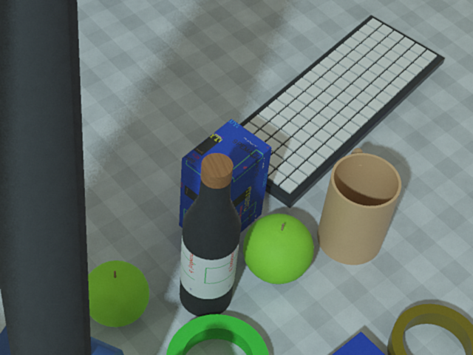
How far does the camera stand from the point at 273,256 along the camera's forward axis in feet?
3.306

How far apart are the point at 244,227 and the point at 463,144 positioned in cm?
33.1

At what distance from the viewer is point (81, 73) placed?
1250mm

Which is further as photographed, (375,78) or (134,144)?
(375,78)

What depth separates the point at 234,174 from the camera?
3.262ft

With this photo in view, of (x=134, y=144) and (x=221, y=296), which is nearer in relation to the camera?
(x=221, y=296)

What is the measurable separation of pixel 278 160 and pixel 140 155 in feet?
0.577

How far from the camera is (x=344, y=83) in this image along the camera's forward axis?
4.104 ft

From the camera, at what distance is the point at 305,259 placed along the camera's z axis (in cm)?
102.0

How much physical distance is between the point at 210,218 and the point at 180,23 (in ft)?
1.659

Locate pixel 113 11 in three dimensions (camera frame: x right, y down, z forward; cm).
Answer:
(-17.9, -24.1, 133.4)

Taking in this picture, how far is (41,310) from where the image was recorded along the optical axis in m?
0.665

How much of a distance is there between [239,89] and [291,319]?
1.189 feet

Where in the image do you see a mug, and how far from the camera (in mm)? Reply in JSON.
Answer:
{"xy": [351, 221], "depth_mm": 1022}

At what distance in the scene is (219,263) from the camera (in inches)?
37.18

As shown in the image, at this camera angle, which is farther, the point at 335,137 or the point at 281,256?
the point at 335,137

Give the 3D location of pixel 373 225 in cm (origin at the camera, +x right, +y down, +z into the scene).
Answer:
(15.3, 5.3, 102.5)

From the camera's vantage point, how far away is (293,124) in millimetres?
1197
